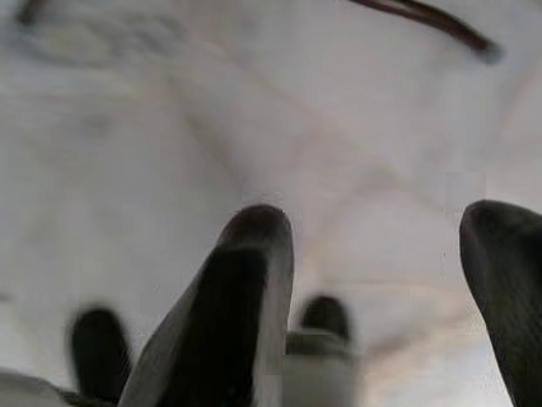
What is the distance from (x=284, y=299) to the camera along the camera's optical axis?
3.62 inches

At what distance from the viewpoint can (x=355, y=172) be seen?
2.150 feet

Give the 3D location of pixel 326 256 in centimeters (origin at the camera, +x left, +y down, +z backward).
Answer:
(-7.1, 6.6, -65.0)

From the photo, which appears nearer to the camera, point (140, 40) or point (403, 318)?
point (403, 318)

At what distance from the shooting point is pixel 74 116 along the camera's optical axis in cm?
80.9

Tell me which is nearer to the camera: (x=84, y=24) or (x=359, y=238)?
(x=359, y=238)

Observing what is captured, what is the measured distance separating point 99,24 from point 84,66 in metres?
0.069

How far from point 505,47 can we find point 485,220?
2.239 ft

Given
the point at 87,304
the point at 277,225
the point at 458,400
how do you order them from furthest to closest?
the point at 87,304 > the point at 458,400 > the point at 277,225

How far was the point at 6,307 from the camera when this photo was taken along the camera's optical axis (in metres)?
0.733

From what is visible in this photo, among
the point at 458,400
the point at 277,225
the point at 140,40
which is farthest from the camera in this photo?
the point at 140,40

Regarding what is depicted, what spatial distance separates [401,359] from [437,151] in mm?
262

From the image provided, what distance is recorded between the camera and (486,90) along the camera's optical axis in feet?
2.121

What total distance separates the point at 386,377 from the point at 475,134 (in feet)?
1.062

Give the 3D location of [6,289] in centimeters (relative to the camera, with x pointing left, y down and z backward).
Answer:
(35.6, 11.6, -74.4)

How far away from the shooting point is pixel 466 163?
632 mm

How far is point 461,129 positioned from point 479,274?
1.959 ft

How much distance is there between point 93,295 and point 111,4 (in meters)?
0.441

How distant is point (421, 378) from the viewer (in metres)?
0.619

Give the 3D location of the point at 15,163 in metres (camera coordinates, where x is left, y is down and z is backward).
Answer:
(0.384, -0.062, -0.822)

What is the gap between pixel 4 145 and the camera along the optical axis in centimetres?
83.2

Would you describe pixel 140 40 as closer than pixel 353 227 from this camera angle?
No

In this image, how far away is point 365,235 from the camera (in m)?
0.644
